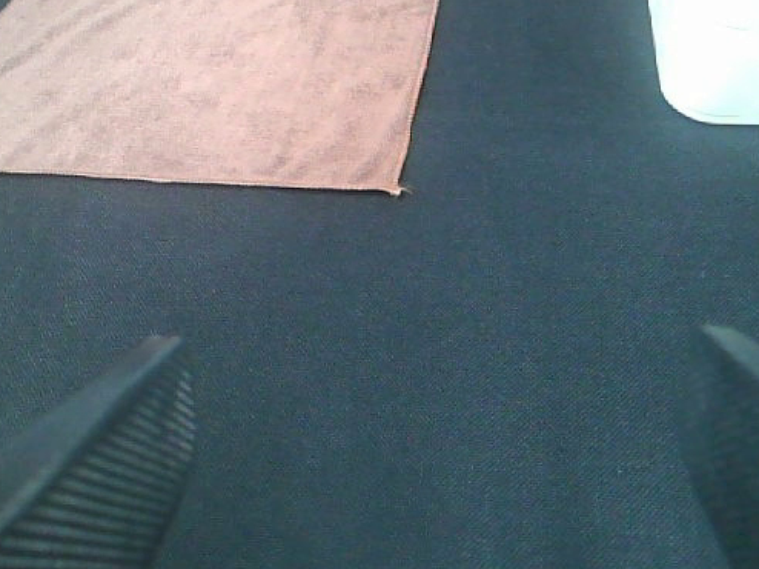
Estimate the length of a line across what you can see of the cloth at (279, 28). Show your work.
True size ≈ 31.8 cm
Endpoints: (0, 14), (431, 36)
Apparent size = √((431 − 0)² + (36 − 14)²) = 432 px
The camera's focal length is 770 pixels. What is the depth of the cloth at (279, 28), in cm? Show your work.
Distance = focal length × true size / apparent size = 770 × 31.8 / 432 = 56.7 cm
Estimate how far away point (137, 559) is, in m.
0.100
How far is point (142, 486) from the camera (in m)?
0.101
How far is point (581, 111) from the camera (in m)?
0.479
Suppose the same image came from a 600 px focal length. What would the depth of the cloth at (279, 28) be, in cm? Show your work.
Distance = focal length × true size / apparent size = 600 × 31.8 / 432 = 44.2 cm
